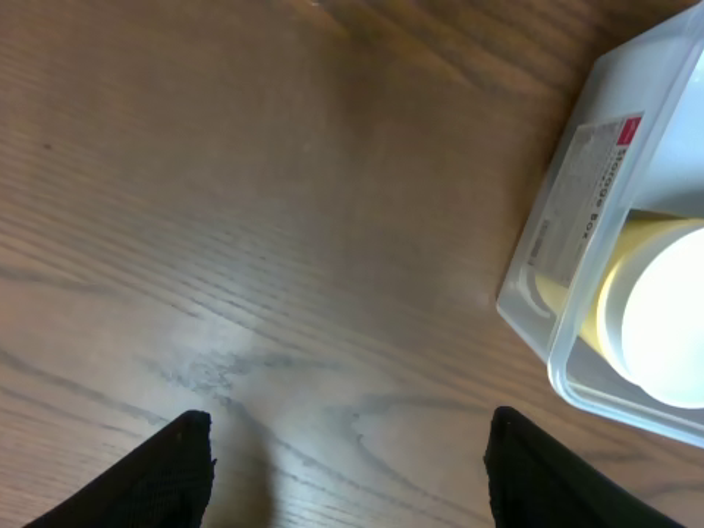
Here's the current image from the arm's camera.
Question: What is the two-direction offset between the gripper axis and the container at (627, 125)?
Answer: Right 12.5 centimetres, up 3.6 centimetres

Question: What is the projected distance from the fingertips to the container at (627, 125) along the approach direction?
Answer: 14.0 centimetres

